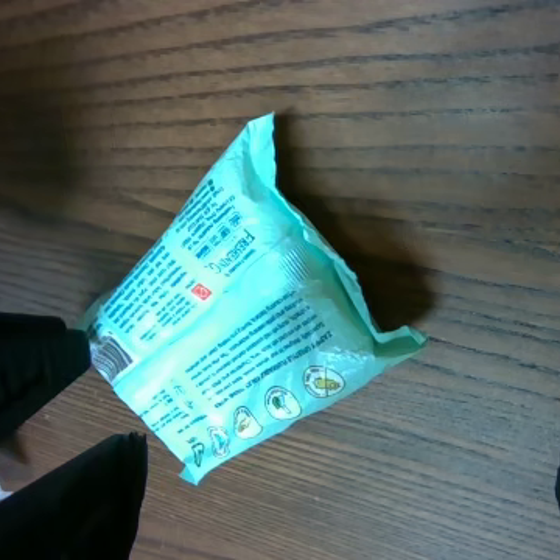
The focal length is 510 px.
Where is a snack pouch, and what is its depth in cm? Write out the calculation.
Pixel: (237, 336)
Edge pixels: (172, 225), (303, 416)
Size in pixels = sqrt((303 - 172)^2 + (416 - 225)^2) = 232 px
True size ≈ 7.0 cm
Distance = focal length * true size / size in pixels = 510 * 7.0 / 232 = 15.4 cm
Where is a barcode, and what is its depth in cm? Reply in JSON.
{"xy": [112, 360], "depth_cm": 18.0}
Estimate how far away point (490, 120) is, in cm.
12.7
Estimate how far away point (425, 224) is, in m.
0.144
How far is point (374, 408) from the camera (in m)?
0.174
